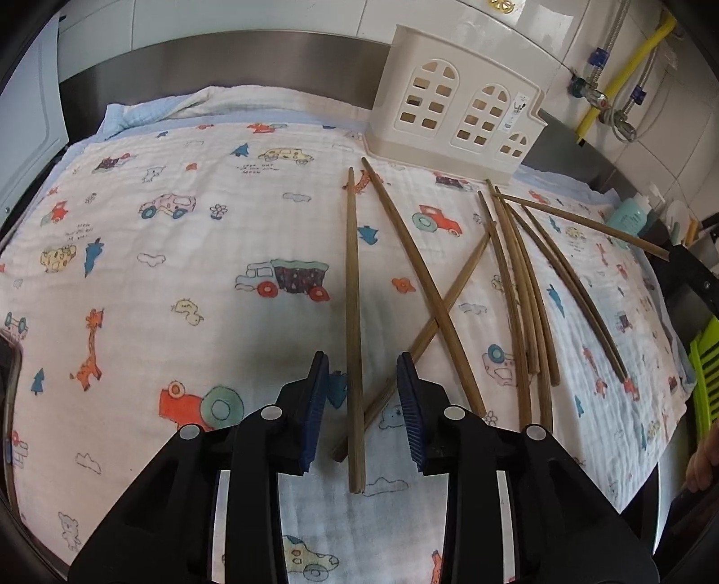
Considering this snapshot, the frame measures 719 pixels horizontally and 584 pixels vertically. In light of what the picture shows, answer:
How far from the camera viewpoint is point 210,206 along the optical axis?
17.2cm

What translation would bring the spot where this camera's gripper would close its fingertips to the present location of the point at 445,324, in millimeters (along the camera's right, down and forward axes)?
(48, -15, 26)

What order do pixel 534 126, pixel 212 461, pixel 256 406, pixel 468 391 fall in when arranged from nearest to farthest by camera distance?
1. pixel 212 461
2. pixel 256 406
3. pixel 468 391
4. pixel 534 126

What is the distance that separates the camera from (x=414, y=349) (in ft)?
0.484

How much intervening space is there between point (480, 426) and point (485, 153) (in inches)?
11.32

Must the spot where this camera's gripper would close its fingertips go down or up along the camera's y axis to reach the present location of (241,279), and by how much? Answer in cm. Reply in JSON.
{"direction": "up", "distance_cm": 4.1}

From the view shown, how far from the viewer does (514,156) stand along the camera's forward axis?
266 millimetres

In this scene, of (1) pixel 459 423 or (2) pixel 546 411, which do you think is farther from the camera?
(2) pixel 546 411

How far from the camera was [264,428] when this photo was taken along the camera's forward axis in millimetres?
68

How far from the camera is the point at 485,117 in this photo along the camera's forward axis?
0.218m

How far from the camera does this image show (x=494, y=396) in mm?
142

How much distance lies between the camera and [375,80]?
0.287 metres

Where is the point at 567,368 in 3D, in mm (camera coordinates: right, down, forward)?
(159, 60, 166)

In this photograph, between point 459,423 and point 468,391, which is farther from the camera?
point 468,391

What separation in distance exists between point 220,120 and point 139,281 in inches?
9.10

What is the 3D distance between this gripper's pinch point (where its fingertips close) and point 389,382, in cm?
1.9

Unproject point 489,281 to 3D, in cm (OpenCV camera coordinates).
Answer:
(9.6, -0.7, 19.5)

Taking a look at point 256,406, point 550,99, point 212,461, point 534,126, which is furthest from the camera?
point 550,99

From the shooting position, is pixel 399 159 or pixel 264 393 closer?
pixel 264 393

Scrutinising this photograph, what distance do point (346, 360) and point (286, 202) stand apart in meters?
0.123

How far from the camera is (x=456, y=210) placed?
23.9 cm

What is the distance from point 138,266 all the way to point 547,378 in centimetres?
27.6

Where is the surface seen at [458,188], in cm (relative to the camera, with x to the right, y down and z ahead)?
(10.0, -10.7, 26.5)

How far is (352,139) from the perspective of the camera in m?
0.272

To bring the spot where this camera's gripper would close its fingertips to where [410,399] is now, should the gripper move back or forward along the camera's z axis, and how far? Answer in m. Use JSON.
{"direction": "back", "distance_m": 0.040}

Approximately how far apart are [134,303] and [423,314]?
174 millimetres

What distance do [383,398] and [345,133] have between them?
0.911 ft
